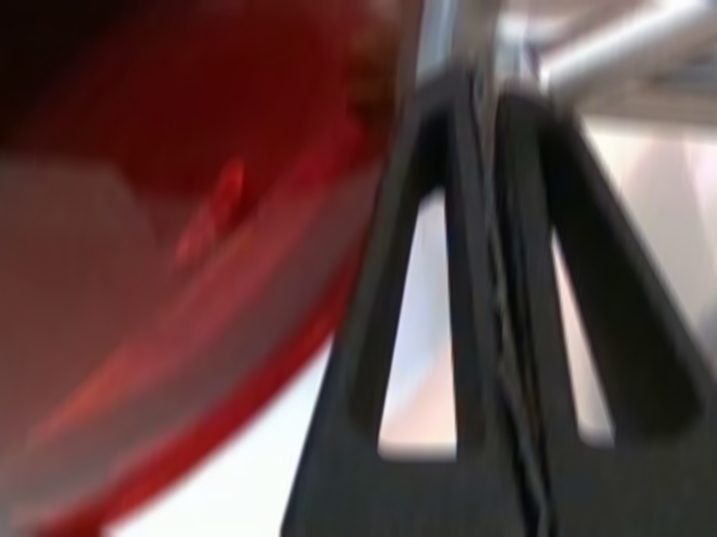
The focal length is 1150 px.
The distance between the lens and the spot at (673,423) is 9.3 centimeters.
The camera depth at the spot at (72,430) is 13.2 centimeters.
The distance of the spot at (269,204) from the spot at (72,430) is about 3.4 centimeters.
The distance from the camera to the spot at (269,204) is 12.9 centimeters.
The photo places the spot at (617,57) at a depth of 11.6 centimeters.
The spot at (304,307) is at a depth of 14.0 centimeters.
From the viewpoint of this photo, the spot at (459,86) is 12.1 centimeters away.
